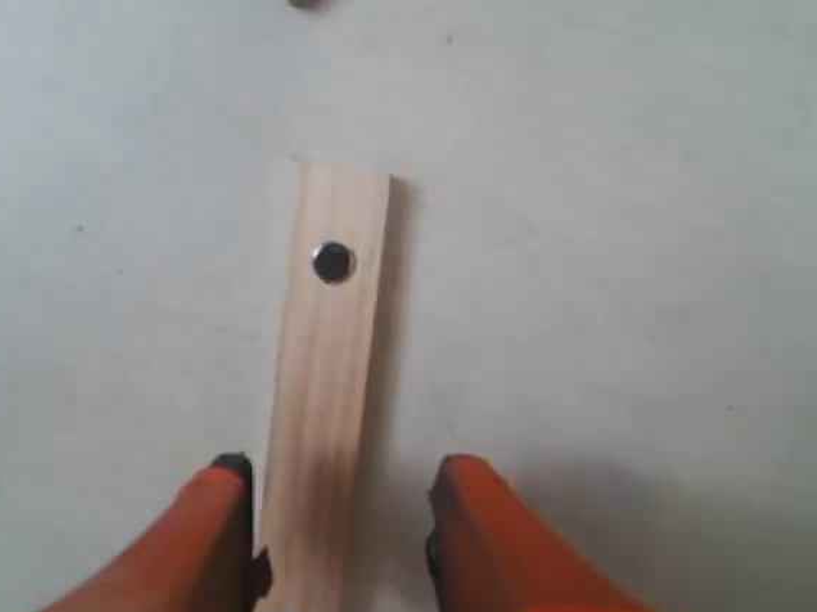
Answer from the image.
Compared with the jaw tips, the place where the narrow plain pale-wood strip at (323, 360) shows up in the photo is higher.
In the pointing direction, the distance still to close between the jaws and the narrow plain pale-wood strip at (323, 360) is 0.7 inches.
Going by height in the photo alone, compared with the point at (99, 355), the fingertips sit lower.
